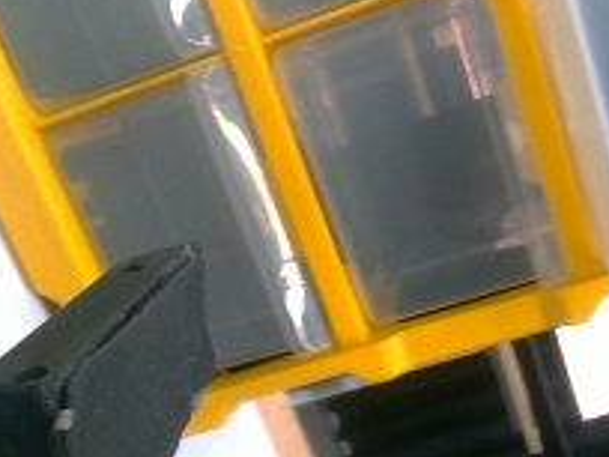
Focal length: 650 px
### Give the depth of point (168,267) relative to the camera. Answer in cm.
9.3

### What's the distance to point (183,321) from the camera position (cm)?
9.4

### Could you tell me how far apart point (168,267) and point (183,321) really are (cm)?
0.8

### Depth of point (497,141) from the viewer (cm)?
22.9

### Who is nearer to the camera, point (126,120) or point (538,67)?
point (538,67)

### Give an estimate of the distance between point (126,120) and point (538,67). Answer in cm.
15.6

